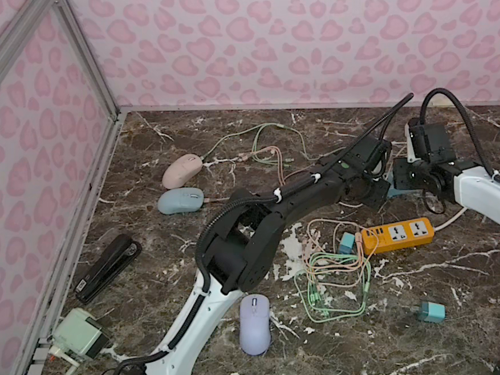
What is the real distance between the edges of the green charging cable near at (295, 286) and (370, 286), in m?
0.159
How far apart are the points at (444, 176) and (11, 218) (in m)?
0.842
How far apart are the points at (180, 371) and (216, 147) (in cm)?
60.4
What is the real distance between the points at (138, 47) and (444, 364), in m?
1.015
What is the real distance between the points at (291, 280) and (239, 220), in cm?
35.1
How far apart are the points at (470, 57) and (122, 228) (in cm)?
99.3
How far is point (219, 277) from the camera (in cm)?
62.9
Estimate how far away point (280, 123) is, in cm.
119.6
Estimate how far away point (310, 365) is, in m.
0.805
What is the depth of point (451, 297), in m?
0.888
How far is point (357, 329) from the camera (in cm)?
84.5
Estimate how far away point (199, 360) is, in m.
0.815
